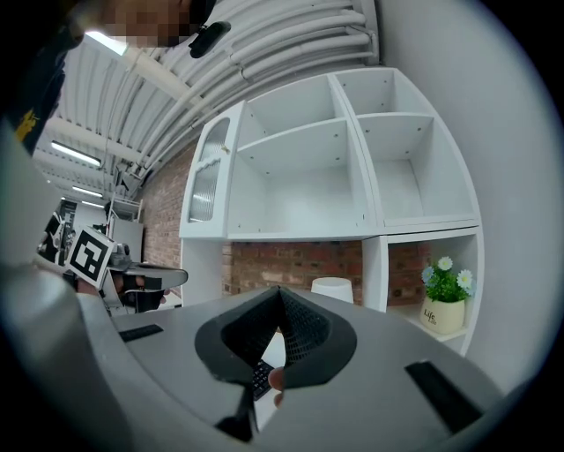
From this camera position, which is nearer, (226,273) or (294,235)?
(294,235)

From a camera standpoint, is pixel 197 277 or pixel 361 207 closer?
pixel 361 207

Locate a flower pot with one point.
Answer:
(442, 306)

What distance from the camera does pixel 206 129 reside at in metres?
0.584

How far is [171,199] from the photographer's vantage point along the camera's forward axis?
51.85 inches

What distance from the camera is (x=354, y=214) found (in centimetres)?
45.8

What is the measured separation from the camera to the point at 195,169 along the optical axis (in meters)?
0.532

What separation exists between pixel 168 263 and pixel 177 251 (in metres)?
0.264

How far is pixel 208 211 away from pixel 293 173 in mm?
403

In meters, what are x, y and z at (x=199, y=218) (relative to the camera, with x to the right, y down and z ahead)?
(-0.310, -0.021, 0.456)

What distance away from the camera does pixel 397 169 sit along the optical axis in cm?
42.8

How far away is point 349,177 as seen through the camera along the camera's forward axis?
48.4 cm

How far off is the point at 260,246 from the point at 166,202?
155.0 centimetres

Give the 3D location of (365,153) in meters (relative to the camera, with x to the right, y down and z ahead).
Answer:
(0.201, -0.171, 0.270)

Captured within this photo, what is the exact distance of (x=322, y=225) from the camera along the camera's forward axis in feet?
1.710

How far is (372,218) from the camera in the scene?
246 millimetres

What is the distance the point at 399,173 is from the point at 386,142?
0.160m

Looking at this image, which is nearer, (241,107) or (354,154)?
(354,154)
